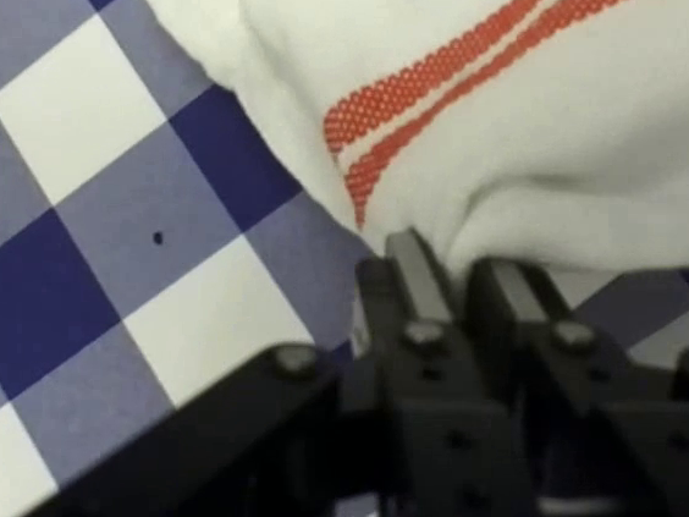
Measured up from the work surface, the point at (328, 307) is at 0 mm.
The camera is 253 mm above the work surface.
